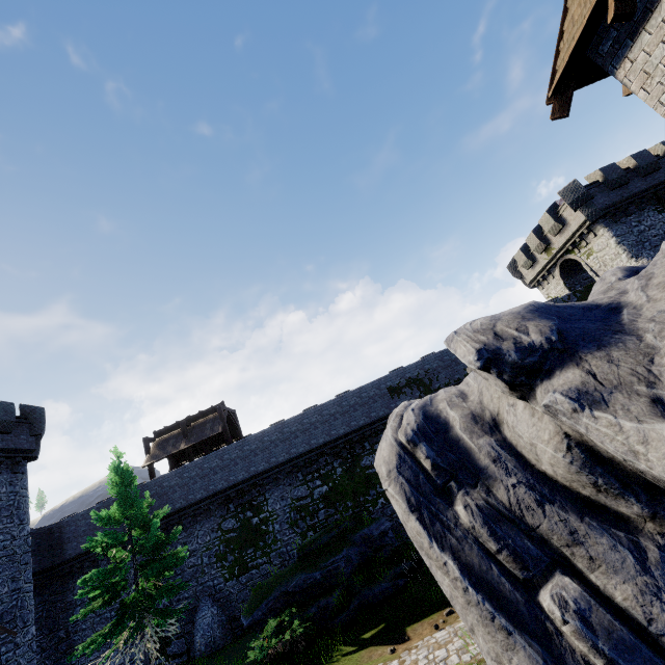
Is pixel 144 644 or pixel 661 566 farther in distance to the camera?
pixel 144 644

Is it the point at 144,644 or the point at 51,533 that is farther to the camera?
the point at 51,533

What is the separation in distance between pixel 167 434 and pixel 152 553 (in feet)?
39.5

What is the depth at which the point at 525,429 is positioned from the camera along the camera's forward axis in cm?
353

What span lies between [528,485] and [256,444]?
2203 cm

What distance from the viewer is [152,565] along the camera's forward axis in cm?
1418

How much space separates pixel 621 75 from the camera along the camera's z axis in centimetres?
581

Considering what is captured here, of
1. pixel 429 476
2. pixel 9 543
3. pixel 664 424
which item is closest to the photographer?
pixel 664 424

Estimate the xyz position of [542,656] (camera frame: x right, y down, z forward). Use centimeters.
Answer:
(174, 268, 275)

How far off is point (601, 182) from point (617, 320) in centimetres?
2863

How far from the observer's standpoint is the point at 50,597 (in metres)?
21.3

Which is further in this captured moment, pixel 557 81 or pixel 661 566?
pixel 557 81

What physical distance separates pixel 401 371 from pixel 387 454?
19.8 metres

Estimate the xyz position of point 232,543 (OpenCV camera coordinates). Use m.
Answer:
(-6.52, 13.74, 21.61)

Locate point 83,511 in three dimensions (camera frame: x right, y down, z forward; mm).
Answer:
(-17144, 12348, 22906)

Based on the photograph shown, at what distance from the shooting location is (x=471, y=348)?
3.54 meters

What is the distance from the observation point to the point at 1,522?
17.9 m

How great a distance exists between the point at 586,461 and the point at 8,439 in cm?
2760

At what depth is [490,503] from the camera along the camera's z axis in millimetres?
3602

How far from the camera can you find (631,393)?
2.45 m

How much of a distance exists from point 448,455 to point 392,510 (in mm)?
19914

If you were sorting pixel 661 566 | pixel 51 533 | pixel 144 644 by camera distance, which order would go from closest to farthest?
pixel 661 566 < pixel 144 644 < pixel 51 533

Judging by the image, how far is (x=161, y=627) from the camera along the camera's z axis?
613 inches
